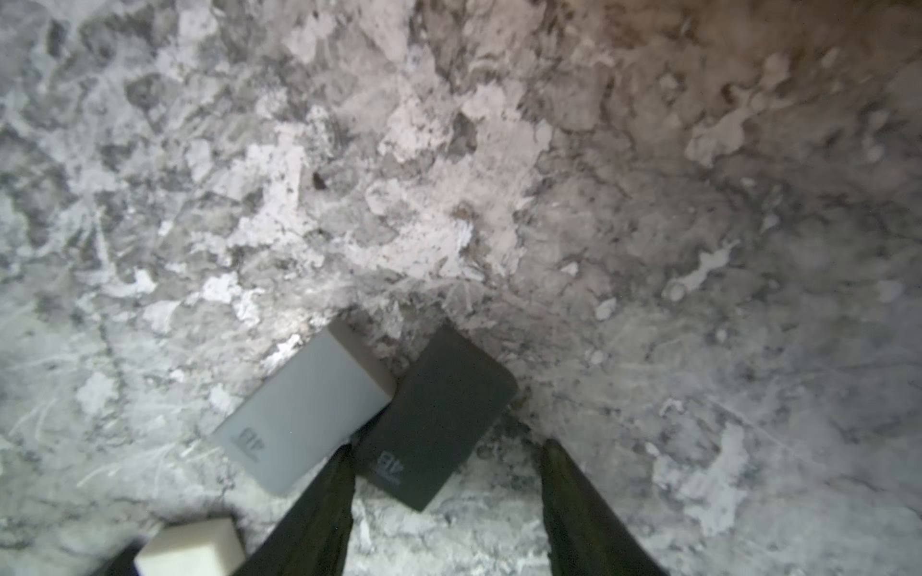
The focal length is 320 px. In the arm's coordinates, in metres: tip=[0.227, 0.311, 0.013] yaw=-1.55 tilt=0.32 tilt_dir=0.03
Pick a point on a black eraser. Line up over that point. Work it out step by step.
Black eraser: at (456, 390)
Going straight down, the gripper lands at: (452, 464)
Offset right in the image ≈ 0.001 m
Offset up in the image ≈ 0.025 m
Image right, in the arm's axes = (cos(yaw), sin(yaw)) = (cos(-1.55), sin(-1.55)) = (0.021, -1.000)
Image up, in the arm's axes = (-sin(yaw), cos(yaw)) = (1.000, 0.021)
Move = offset right * image right + offset up * image up = 0.001 * (0.021, -1.000) + 0.025 * (1.000, 0.021) = (0.025, 0.000) m
New position = tip + move = (0.227, 0.311) + (0.025, 0.000) = (0.252, 0.311) m
Length of the move = sqrt(0.025^2 + 0.000^2) = 0.025 m
Lined up already (within 0.02 m)? 0.025 >= 0.02, so no
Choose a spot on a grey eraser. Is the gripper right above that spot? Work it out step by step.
Grey eraser: at (331, 389)
Going straight down, the gripper lands at: (452, 464)
Offset right in the image ≈ -0.031 m
Offset up in the image ≈ 0.025 m
Image right, in the arm's axes = (cos(yaw), sin(yaw)) = (cos(-1.55), sin(-1.55)) = (0.021, -1.000)
Image up, in the arm's axes = (-sin(yaw), cos(yaw)) = (1.000, 0.021)
Move = offset right * image right + offset up * image up = -0.031 * (0.021, -1.000) + 0.025 * (1.000, 0.021) = (0.024, 0.032) m
New position = tip + move = (0.227, 0.311) + (0.024, 0.032) = (0.251, 0.343) m
Length of the move = sqrt(0.024^2 + 0.032^2) = 0.040 m
Lined up (within 0.02 m)? 0.040 >= 0.02, so no
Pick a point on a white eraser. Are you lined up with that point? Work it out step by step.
White eraser: at (200, 548)
Going straight down, the gripper lands at: (452, 464)
Offset right in the image ≈ -0.074 m
Offset up in the image ≈ -0.023 m
Image right, in the arm's axes = (cos(yaw), sin(yaw)) = (cos(-1.55), sin(-1.55)) = (0.021, -1.000)
Image up, in the arm's axes = (-sin(yaw), cos(yaw)) = (1.000, 0.021)
Move = offset right * image right + offset up * image up = -0.074 * (0.021, -1.000) + (-0.023) * (1.000, 0.021) = (-0.025, 0.074) m
New position = tip + move = (0.227, 0.311) + (-0.025, 0.074) = (0.202, 0.385) m
Length of the move = sqrt((-0.025)^2 + 0.074^2) = 0.078 m
Lined up (within 0.02 m)? 0.078 >= 0.02, so no
